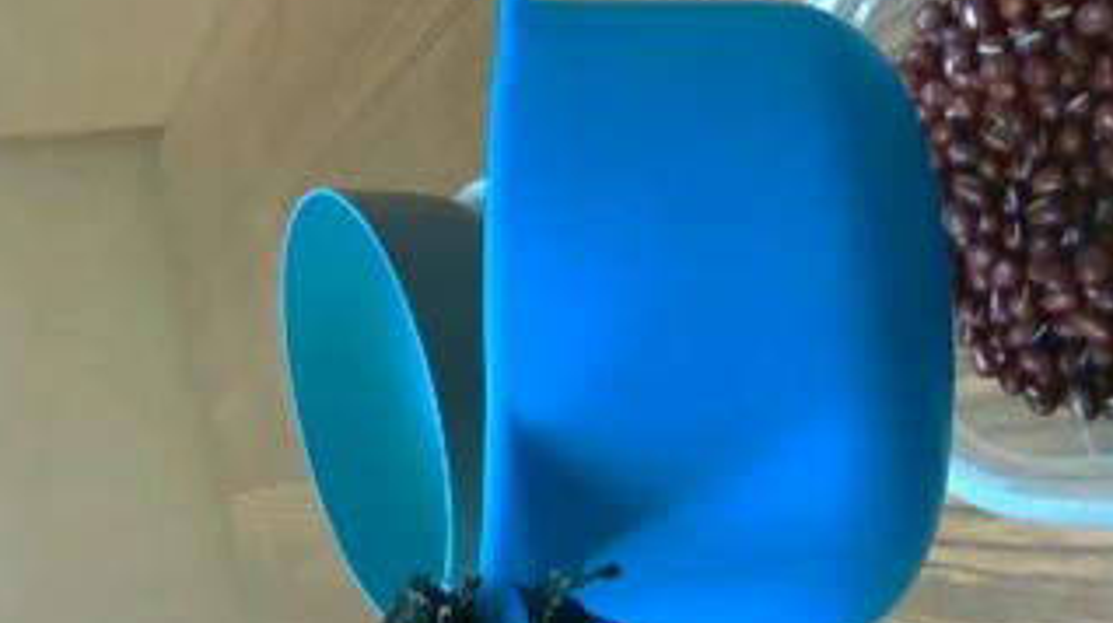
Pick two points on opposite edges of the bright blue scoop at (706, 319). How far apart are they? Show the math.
Actual size ≈ 4.6 cm
Edges: (487, 317), (949, 323)
Size in pixels = √((949 - 487)² + (323 - 317)²) = 462 px
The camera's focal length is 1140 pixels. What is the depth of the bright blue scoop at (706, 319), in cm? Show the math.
Distance = focal length · actual size / size in pixels = 1140 · 4.6 / 462 = 11.4 cm
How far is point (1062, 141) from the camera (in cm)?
21.4
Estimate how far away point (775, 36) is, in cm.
12.4
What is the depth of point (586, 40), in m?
0.122
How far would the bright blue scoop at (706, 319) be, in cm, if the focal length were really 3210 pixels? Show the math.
Distance = focal length · actual size / size in pixels = 3210 · 4.6 / 462 = 32.0 cm
